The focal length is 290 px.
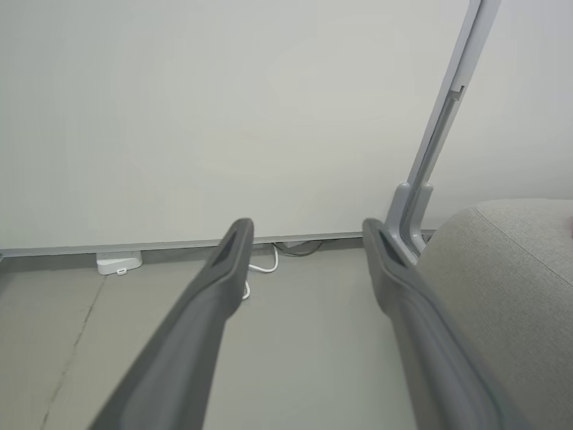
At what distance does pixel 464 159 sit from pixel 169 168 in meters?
0.738

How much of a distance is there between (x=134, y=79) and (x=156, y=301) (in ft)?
1.454

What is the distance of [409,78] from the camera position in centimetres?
59.7

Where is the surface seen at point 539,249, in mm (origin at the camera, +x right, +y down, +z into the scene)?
(355, 50, 369)

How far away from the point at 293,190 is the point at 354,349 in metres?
0.373

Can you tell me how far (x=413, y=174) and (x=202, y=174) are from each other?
52.7cm

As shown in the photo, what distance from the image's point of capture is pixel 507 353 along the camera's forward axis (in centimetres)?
37.0

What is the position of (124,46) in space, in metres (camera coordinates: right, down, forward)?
(-0.261, -0.273, 0.481)

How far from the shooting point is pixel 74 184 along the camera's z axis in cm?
59.0

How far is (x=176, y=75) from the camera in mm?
519

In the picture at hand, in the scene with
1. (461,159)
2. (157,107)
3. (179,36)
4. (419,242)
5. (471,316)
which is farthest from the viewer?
(419,242)

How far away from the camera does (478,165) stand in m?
0.767

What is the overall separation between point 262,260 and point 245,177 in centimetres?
25.1

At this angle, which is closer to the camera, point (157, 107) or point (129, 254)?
point (157, 107)

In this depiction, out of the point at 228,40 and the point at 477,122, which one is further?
the point at 477,122

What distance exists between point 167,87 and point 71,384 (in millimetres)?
523

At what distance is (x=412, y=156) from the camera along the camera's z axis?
2.335ft

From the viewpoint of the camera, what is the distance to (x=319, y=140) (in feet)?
2.092

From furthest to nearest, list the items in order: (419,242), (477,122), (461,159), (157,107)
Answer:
1. (419,242)
2. (461,159)
3. (477,122)
4. (157,107)

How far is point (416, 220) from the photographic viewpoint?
2.693ft

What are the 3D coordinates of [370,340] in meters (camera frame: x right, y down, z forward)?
(0.182, 0.271, 0.620)

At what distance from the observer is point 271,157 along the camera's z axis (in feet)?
2.098

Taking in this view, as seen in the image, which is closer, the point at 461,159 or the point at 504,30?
the point at 504,30
